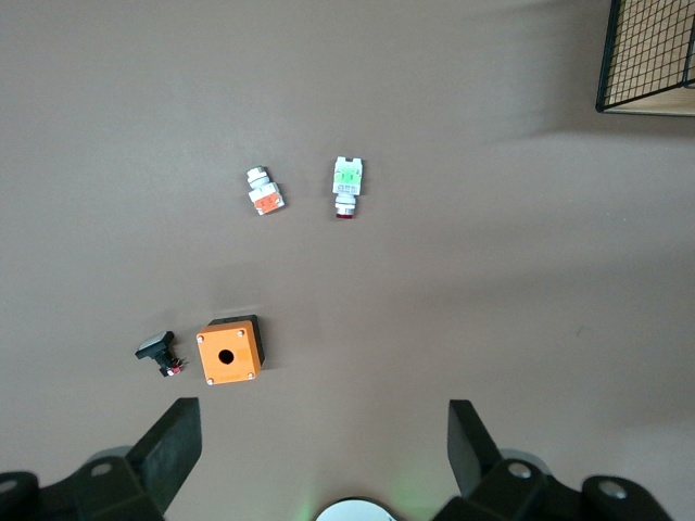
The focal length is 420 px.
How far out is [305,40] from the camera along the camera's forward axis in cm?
56.5

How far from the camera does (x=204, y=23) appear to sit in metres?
0.56

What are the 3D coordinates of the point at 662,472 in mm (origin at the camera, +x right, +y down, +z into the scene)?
(512, 341, 687)

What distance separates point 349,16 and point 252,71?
14.9 cm

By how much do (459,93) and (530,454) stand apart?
573 mm

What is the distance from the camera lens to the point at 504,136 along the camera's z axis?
588 mm

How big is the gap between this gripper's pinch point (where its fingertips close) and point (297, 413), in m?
0.54

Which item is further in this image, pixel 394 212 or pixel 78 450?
pixel 78 450

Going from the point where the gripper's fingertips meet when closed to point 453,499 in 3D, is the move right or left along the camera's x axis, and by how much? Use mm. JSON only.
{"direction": "right", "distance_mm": 32}

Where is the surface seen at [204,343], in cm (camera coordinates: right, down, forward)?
(-20.4, 10.9, 58.6)

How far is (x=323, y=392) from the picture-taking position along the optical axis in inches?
26.10

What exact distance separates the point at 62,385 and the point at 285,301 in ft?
1.27

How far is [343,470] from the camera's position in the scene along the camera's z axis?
690mm

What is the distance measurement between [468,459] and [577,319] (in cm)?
60.0

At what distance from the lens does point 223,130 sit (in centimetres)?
58.9

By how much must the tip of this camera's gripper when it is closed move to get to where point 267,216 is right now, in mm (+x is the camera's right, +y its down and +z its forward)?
(-110, -133, 447)

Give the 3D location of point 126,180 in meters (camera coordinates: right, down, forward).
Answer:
(-0.323, -0.122, 0.602)

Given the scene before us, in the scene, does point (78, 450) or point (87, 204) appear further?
point (78, 450)

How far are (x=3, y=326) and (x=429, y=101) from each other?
2.373ft

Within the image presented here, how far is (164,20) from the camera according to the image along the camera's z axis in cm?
56.2

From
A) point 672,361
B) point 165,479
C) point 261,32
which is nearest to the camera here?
point 165,479

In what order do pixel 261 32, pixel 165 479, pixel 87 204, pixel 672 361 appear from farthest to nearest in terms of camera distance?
pixel 672 361, pixel 87 204, pixel 261 32, pixel 165 479

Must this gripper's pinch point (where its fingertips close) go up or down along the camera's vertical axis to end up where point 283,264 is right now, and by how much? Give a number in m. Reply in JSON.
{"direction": "up", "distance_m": 0.064}

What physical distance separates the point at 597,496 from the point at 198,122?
0.62 metres

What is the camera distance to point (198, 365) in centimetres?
65.6

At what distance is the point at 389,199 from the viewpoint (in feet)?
1.99
